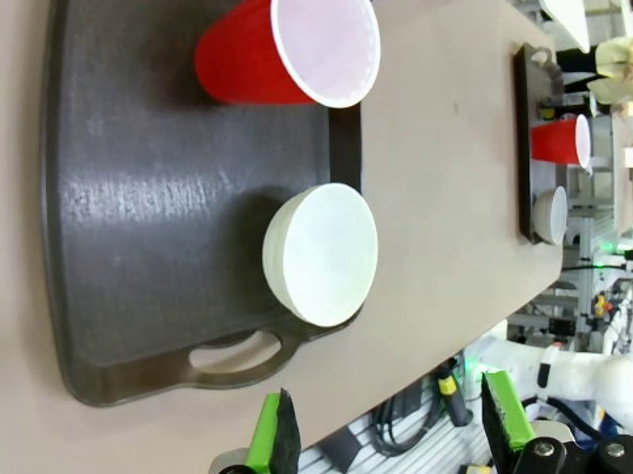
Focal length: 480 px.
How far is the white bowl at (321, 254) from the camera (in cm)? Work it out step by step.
Actual size: about 11.2 cm
Edges: (320, 185), (320, 326)
Size in the image = 326 - 185 = 141 px
Depth = focal length * actual size / size in the image = 480 * 11.2 / 141 = 38.1 cm
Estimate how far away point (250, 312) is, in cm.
40.8
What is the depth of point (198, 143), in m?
0.352
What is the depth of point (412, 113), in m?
0.585
